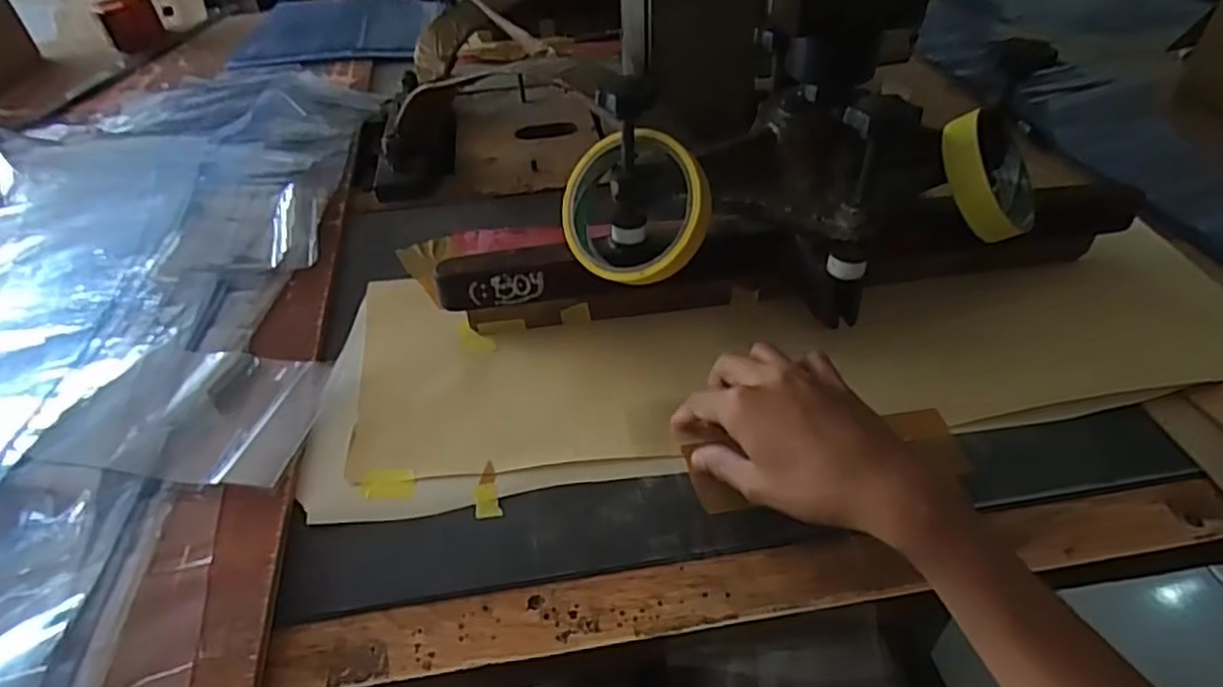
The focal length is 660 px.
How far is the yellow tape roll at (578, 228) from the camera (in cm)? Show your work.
Edges: (637, 127), (637, 285)
Real size ≈ 9.9 cm
Apparent size = 285 - 127 = 158 px
Distance from the camera = focal length * real size / apparent size = 660 * 9.9 / 158 = 41.4 cm
